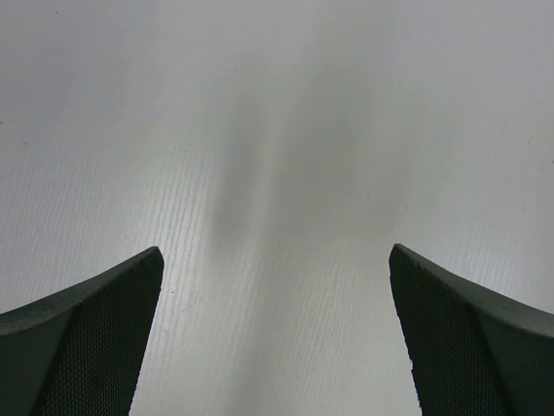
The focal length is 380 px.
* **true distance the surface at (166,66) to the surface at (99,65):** 2.0 inches
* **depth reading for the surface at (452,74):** 12.4 inches
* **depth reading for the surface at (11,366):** 2.6 inches
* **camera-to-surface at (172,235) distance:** 11.7 inches
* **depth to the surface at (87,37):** 11.2 inches
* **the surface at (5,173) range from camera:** 11.1 inches
